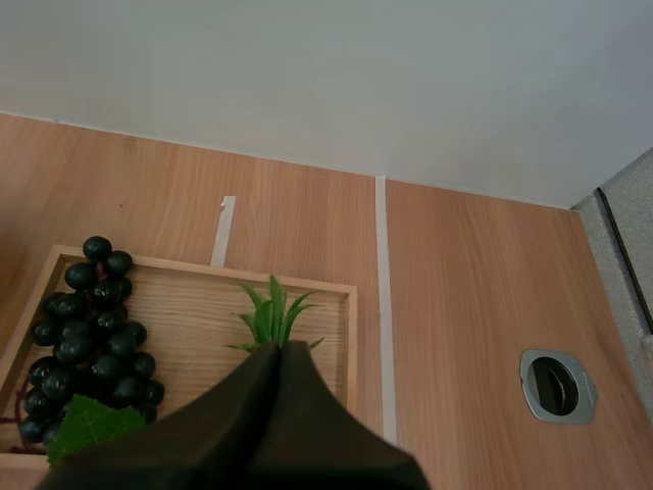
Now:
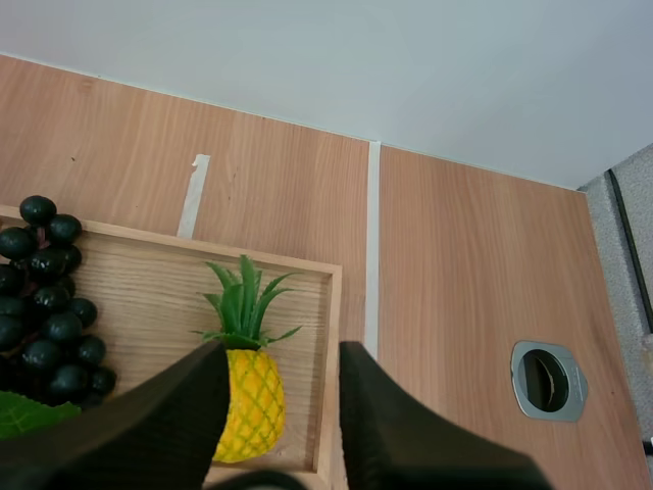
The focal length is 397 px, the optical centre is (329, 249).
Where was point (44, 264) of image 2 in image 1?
[104, 293]
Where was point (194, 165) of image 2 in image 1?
[222, 205]
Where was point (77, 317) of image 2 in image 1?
[132, 337]
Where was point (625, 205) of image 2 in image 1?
[616, 220]
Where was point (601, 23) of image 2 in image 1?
[564, 66]
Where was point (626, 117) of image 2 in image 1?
[603, 141]
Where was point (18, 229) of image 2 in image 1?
[83, 264]
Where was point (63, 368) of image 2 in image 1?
[123, 379]
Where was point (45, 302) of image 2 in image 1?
[106, 324]
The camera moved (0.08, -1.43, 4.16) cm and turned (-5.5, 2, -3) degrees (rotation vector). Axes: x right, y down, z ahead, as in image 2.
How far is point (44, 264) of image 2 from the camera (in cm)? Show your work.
Same point in image 1: (104, 293)
Lens distortion: small
Without the rotation = (104, 293) rotated by (5.5, -2, 3) degrees = (85, 243)
Parallax in x = 85 − 44 = 41 px
Pixels from centre = 85 − 329 = -244 px
Depth = (focal length × move right − pixels from centre × move ahead) ÷ parallax = (397 × 0.08 − (-244) × 4.16) ÷ 41 = (31.76 − (-1015.04)) ÷ 41 = 1046.8 ÷ 41 = 25.5 cm
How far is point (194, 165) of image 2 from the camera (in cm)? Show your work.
Same point in image 1: (222, 205)
Lens distortion: small
Without the rotation = (222, 205) rotated by (5.5, -2, 3) degrees = (209, 159)
Parallax in x = 209 − 194 = 15 px
Pixels from centre = 209 − 329 = -120 px
Depth = (focal length × move right − pixels from centre × move ahead) ÷ parallax = (397 × 0.08 − (-120) × 4.16) ÷ 15 = (31.76 − (-499.2)) ÷ 15 = 530.96 ÷ 15 = 35.4 cm
